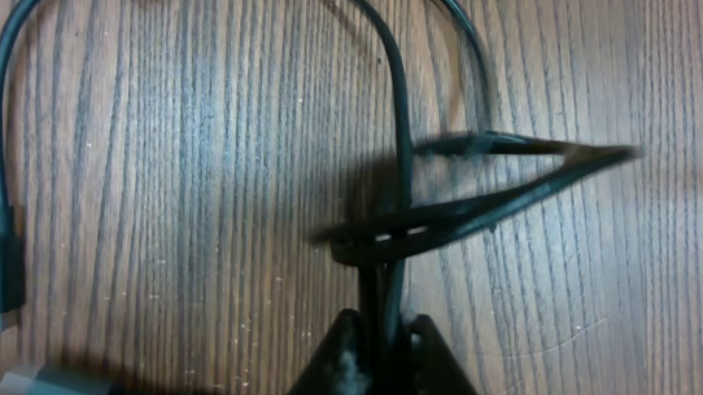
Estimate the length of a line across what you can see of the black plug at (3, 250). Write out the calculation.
Real span: about 4.2 cm
Endpoints: (3, 207), (3, 329)
Span in pixels = 329 - 207 = 122 px
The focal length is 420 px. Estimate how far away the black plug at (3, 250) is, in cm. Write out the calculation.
Depth = focal length * real span / span in pixels = 420 * 4.2 / 122 = 14.5 cm
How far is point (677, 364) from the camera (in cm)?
21.0
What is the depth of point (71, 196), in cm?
14.9
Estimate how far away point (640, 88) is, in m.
0.21
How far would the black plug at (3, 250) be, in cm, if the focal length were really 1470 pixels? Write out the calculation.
Depth = focal length * real span / span in pixels = 1470 * 4.2 / 122 = 50.6 cm
